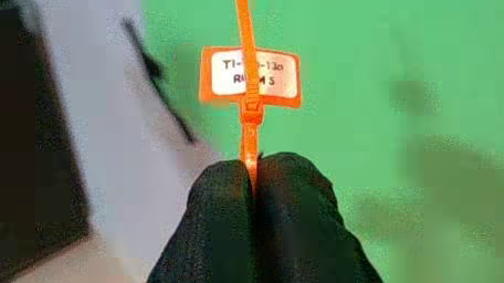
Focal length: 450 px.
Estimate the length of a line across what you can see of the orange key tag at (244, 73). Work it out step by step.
Actual size ≈ 2.7 cm
Endpoints: (202, 99), (281, 51)
Apparent size = √((281 − 202)² + (99 − 51)²) = 92 px
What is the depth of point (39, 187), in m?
0.81
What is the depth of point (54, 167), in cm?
80.9
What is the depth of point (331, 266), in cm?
6.3
